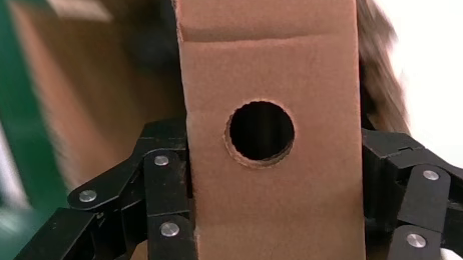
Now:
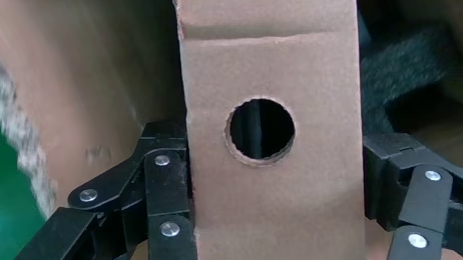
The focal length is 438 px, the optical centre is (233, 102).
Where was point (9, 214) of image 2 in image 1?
hidden
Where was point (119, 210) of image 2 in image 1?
on the gripper
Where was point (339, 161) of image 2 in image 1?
moved
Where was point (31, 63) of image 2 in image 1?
hidden
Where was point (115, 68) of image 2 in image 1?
hidden
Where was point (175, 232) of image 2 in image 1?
on the gripper
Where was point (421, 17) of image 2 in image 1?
hidden
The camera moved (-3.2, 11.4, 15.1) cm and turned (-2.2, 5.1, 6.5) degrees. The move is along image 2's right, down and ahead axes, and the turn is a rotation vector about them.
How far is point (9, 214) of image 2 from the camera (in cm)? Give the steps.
Same point in image 1: hidden, so can't triangulate
Estimated depth ≈ 127.6 cm
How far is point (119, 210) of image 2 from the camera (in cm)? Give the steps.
Same point in image 1: it moves with the camera, so can't triangulate
Estimated depth ≈ 11.2 cm
